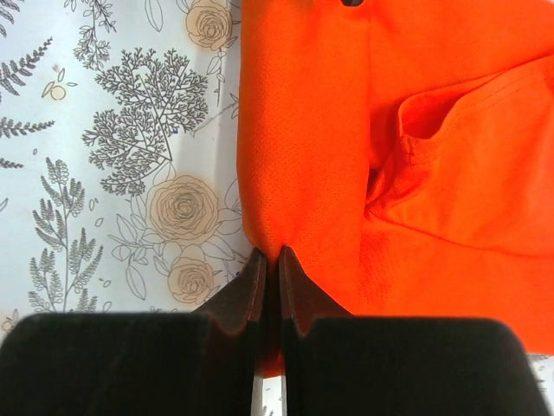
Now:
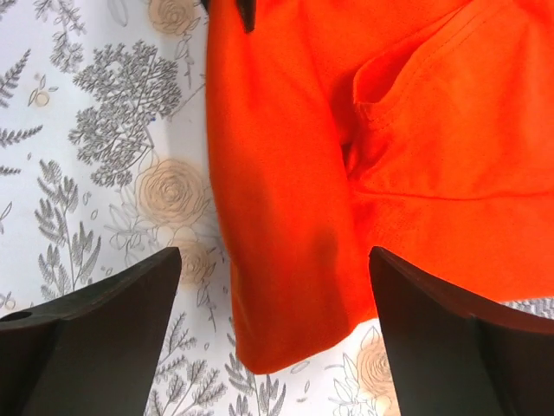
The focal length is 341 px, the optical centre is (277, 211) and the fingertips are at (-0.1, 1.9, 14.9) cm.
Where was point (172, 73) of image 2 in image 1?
[201, 88]
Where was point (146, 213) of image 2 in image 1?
[155, 227]
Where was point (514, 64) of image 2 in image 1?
[531, 135]
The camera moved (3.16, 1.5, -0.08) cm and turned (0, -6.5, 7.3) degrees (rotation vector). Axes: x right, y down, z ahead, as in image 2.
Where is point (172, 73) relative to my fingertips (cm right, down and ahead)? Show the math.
Match in image 1: (201, 88)
Lens distortion: small
With the camera's turn undone = (201, 88) rotated by (0, 6.5, -7.3) degrees = (226, 99)
Parallax in x = 226 - 172 = 54 px
Pixels from centre = 226 - 277 = -51 px
Depth = (focal length × move right - pixels from centre × move ahead) / parallax = (341 × 3.16 - (-51) × (-0.08)) / 54 = (1077.56 - 4.08) / 54 = 1073.48 / 54 = 19.9 cm
Right of the camera = (x - centre x) × depth / focal length = (172 - 277) × 19.9 / 341 = -6.1 cm
Down from the camera = (y - centre y) × depth / focal length = (73 - 211) × 19.9 / 341 = -8.1 cm
From the fingertips = (right, down, depth) - fingertips = (-6.1, -8.1, 19.9) - (-0.1, 1.9, 14.9) = (-6.0, -10.0, 5.0) cm
If I closed now, would that point be between the fingertips? no
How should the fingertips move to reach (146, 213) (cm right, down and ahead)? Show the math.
Match in image 1: (155, 227)
Lens distortion: small
With the camera's turn undone = (155, 227) rotated by (0, 6.5, -7.3) degrees = (200, 239)
Parallax in x = 200 - 146 = 54 px
Pixels from centre = 200 - 277 = -77 px
Depth = (focal length × move right - pixels from centre × move ahead) / parallax = (341 × 3.16 - (-77) × (-0.08)) / 54 = (1077.56 - 6.16) / 54 = 1071.4 / 54 = 19.8 cm
Right of the camera = (x - centre x) × depth / focal length = (146 - 277) × 19.8 / 341 = -7.6 cm
Down from the camera = (y - centre y) × depth / focal length = (213 - 211) × 19.8 / 341 = 0.1 cm
From the fingertips = (right, down, depth) - fingertips = (-7.6, 0.1, 19.8) - (-0.1, 1.9, 14.9) = (-7.5, -1.8, 4.9) cm
If I closed now, would that point be between the fingertips? no
